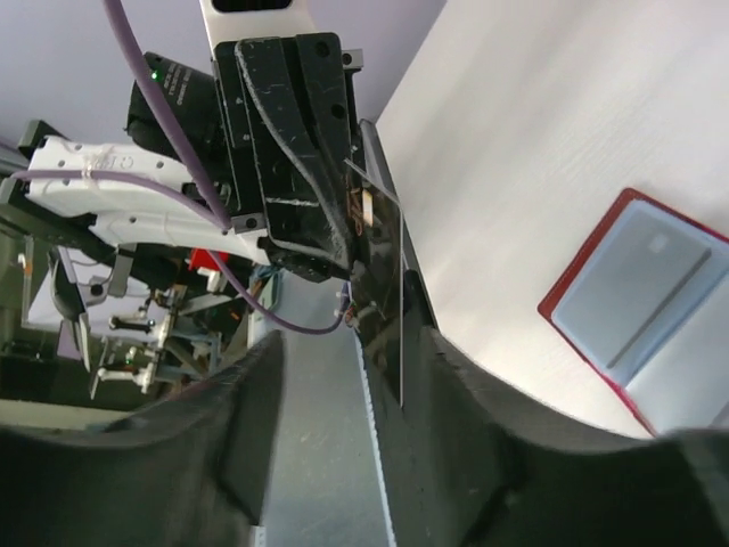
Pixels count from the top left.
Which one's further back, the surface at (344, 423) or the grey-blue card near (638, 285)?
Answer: surface at (344, 423)
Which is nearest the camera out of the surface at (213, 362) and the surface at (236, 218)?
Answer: surface at (236, 218)
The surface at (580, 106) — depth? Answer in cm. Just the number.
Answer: 34.4
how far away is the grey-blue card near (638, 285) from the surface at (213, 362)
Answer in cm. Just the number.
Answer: 382.9
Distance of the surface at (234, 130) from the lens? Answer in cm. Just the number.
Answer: 22.3
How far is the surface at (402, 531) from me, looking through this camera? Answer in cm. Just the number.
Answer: 40.5
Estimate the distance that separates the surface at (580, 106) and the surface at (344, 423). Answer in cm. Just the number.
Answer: 42.5
